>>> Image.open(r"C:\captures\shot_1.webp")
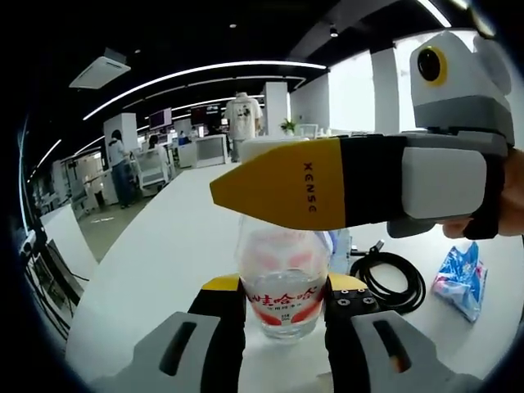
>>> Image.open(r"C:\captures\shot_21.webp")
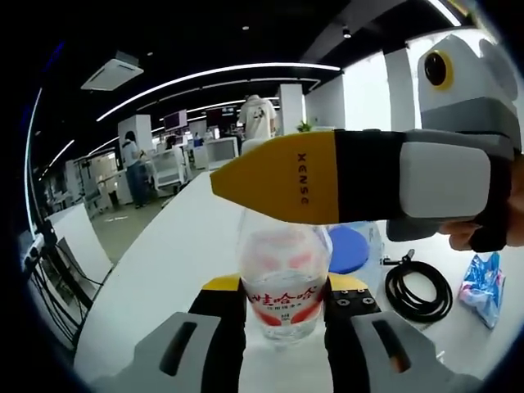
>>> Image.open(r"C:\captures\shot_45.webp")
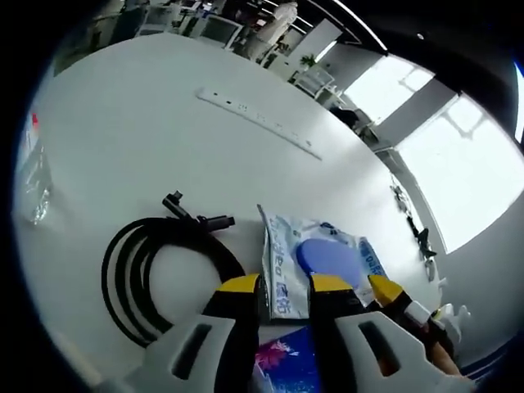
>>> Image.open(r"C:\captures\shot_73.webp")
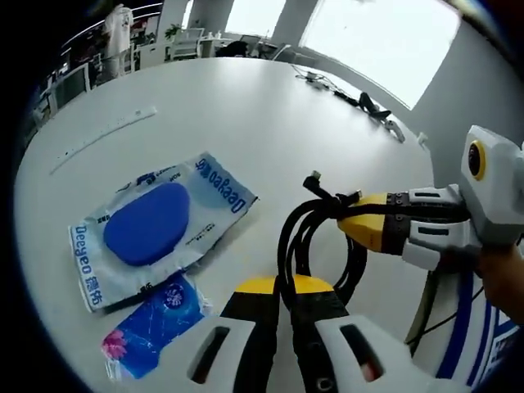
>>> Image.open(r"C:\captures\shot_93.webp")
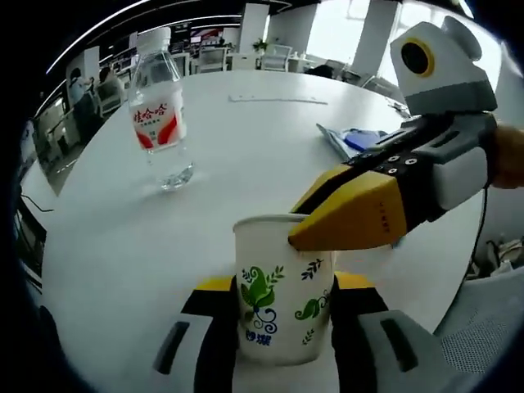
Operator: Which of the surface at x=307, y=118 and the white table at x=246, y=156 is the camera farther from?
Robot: The surface at x=307, y=118.
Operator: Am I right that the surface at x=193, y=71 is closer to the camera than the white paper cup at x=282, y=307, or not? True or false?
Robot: False.
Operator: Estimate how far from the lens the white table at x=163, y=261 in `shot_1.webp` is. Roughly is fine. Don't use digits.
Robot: Twenty-four centimetres.
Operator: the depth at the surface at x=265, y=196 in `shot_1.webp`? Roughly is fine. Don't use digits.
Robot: Six centimetres.
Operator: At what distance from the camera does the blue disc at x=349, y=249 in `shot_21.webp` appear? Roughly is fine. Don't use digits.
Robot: Twenty-four centimetres.
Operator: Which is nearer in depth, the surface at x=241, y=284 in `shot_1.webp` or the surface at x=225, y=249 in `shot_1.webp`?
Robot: The surface at x=241, y=284 in `shot_1.webp`.
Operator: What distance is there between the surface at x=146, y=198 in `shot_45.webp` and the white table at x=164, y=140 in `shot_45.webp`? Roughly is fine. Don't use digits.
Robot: Eight centimetres.
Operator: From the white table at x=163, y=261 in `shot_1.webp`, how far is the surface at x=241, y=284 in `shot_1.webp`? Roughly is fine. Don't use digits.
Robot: Twenty-three centimetres.
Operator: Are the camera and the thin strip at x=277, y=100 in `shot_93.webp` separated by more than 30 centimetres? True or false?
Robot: True.
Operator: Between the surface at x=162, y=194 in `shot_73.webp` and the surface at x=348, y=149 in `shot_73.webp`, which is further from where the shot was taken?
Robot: The surface at x=348, y=149 in `shot_73.webp`.
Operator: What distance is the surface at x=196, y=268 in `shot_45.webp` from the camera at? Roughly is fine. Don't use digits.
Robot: Twelve centimetres.
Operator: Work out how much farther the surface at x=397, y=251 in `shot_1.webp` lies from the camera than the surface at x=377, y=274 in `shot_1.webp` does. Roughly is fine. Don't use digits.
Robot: Four centimetres.
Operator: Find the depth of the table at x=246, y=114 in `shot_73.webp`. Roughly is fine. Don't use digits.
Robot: Thirty-one centimetres.
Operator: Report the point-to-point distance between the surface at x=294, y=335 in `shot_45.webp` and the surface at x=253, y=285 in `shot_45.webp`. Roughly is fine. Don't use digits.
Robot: Nine centimetres.
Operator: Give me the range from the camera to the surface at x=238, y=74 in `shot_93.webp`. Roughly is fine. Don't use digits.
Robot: Sixty-three centimetres.
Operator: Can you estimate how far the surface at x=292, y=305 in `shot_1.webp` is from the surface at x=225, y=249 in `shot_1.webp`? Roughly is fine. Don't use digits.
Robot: Twenty-one centimetres.
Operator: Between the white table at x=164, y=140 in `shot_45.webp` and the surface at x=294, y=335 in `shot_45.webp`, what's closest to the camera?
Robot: The surface at x=294, y=335 in `shot_45.webp`.
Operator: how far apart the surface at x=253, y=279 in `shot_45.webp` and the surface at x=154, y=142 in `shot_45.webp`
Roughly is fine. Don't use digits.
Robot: Eighteen centimetres.
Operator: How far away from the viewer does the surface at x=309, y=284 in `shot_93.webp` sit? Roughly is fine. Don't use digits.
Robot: Eight centimetres.
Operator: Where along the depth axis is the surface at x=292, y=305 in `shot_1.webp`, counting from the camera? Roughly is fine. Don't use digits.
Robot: Nine centimetres.
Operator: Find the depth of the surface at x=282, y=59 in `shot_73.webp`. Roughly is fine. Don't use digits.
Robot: One hundred forty-eight centimetres.
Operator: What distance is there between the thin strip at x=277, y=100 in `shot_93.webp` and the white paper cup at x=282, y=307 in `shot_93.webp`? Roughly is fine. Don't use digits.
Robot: Forty-seven centimetres.
